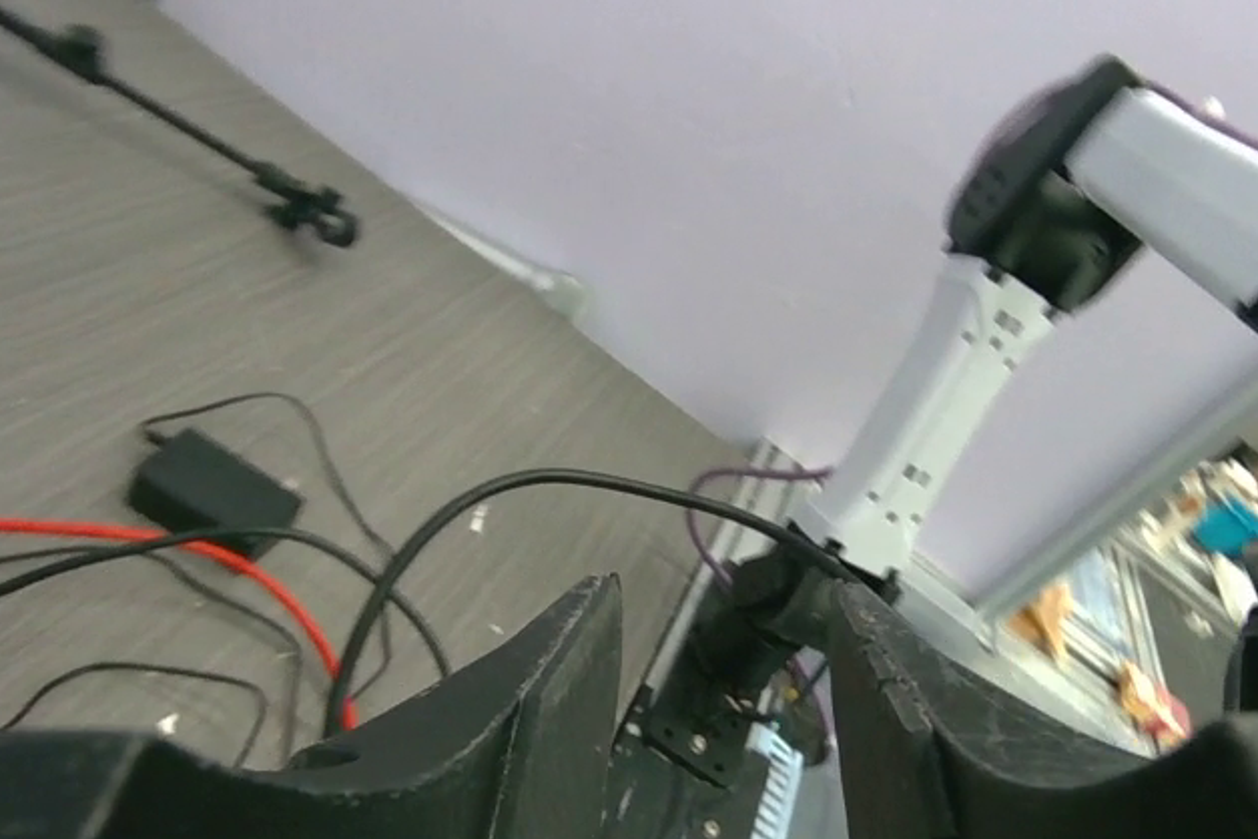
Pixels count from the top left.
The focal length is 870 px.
> wondering how long the small black adapter is
Answer in metres. A rough figure will do.
0.07 m.
> Teleop here, how wide is the small black adapter so I can set the jaws? Answer in metres. A rough figure will do.
0.05 m.
> Checking: how far is the small black adapter from my camera right now? Answer in metres. A rough figure will do.
0.45 m.
